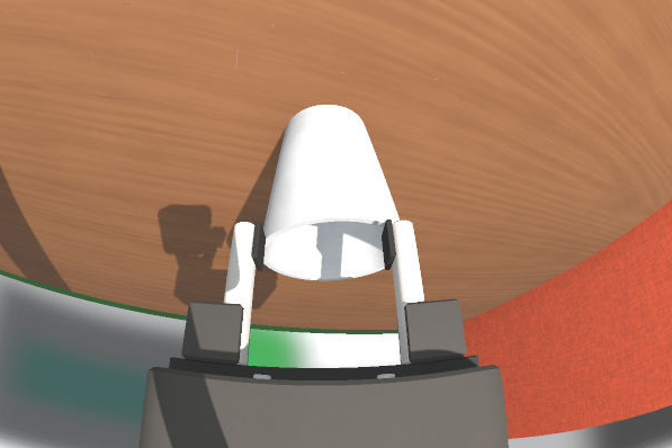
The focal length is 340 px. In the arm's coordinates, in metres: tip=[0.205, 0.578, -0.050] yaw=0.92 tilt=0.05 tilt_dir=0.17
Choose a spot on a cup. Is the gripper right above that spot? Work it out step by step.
Cup: pixel (323, 190)
Going straight down, the gripper lands at: (323, 221)
Gap right in the picture ≈ 0.001 m
Gap up in the picture ≈ 0.001 m
Picture right, in the arm's axes = (cos(yaw), sin(yaw)) = (cos(0.92), sin(0.92)) = (0.606, 0.796)
Picture up, in the arm's axes = (-sin(yaw), cos(yaw)) = (-0.796, 0.606)
Move = gap right × picture right + gap up × picture up = 0.001 × (0.606, 0.796) + 0.001 × (-0.796, 0.606) = (0.000, 0.001) m
New position = tip + move = (0.205, 0.578) + (0.000, 0.001) = (0.205, 0.579) m
Distance to move = √(0.000² + 0.001²) = 0.001 m
Lined up (within 0.02 m)? 0.001 < 0.02, so yes
